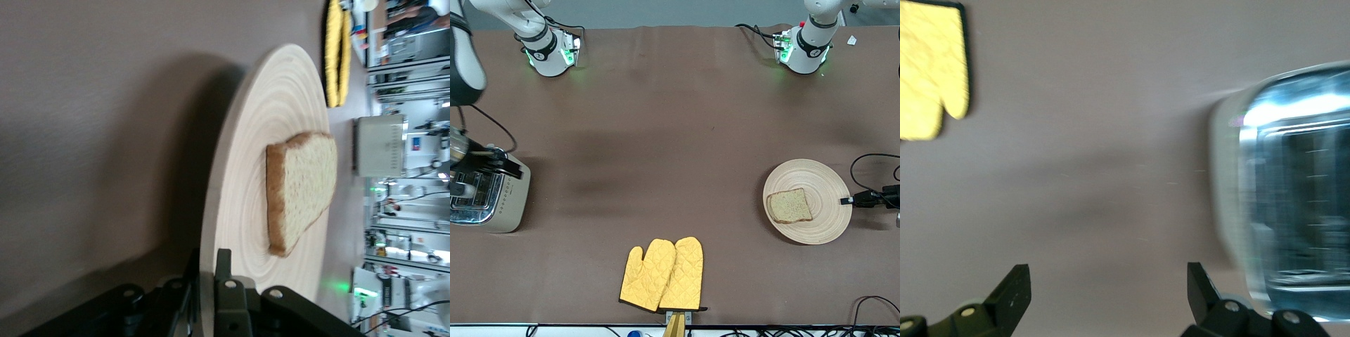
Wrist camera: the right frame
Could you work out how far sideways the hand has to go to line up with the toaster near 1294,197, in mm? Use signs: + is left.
-172
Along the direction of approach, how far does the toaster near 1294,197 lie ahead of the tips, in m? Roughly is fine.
0.10
